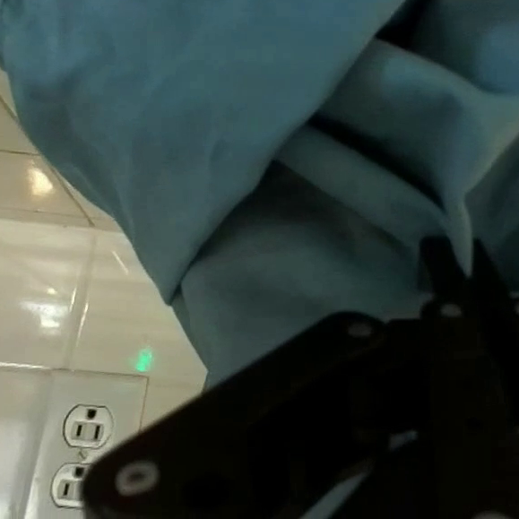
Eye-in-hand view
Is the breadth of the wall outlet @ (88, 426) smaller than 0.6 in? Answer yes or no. no
